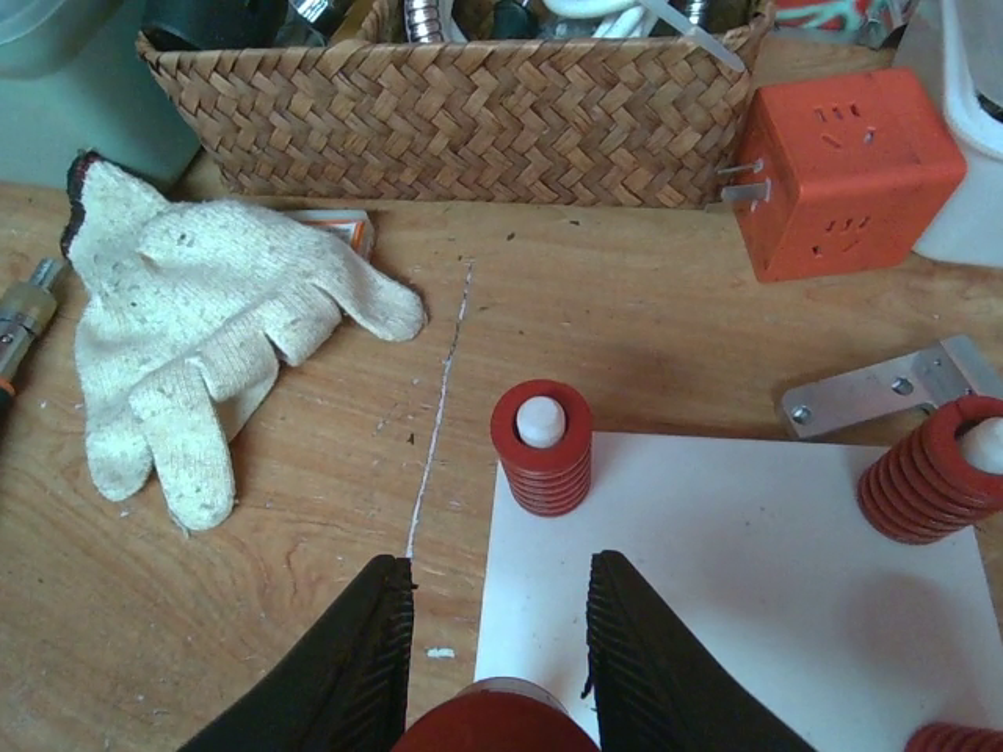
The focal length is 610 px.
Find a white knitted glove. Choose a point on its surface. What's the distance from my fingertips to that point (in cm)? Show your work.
Where the fingertips would meet: pixel (502, 582), depth: about 9.6 cm
White knitted glove: pixel (204, 289), depth: about 26.7 cm
Forward = object depth - fingertip depth = 26.7 - 9.6 = 17.1 cm
Right of the fingertips: about -13.0 cm
Down from the fingertips: about -7.0 cm
Total distance = sqrt(forward^2 + right^2 + down^2) = sqrt(17.1^2 + (-13.0)^2 + (-7.0)^2) = 22.6 cm
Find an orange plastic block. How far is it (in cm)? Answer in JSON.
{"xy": [862, 160], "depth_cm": 21.6}
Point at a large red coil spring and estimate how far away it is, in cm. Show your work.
Pixel: (920, 492)
Opposite edges: (918, 429), (967, 525)
Apparent size = sqrt((967 - 918)^2 + (525 - 429)^2) = 108 px
Physical size: about 3.0 cm
Distance from the camera = focal length * physical size / apparent size = 610 * 3.0 / 108 = 16.9 cm
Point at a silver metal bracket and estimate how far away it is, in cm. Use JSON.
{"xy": [945, 372], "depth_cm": 22.3}
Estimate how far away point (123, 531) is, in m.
0.25
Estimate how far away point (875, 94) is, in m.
0.23
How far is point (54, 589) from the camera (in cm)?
24.0
